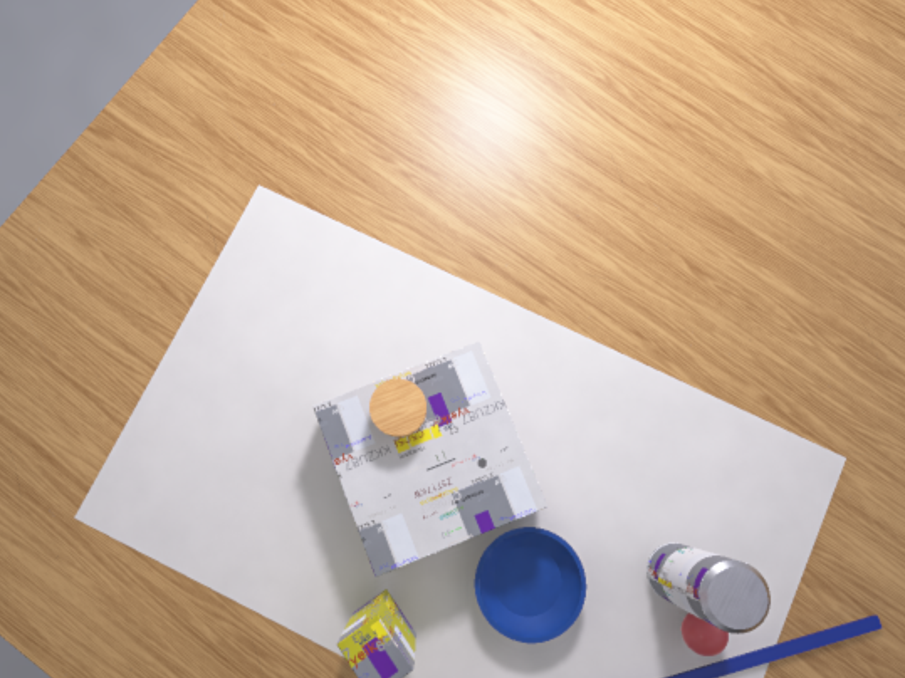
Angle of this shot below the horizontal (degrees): 79
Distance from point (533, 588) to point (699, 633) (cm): 14.7
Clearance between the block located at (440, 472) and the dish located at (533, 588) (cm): 1.1
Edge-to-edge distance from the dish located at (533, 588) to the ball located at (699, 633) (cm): 9.1
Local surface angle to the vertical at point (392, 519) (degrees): 90
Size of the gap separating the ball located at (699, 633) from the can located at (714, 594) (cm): 0.7
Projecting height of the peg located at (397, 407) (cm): 2.3
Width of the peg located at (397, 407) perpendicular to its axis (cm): 4.9
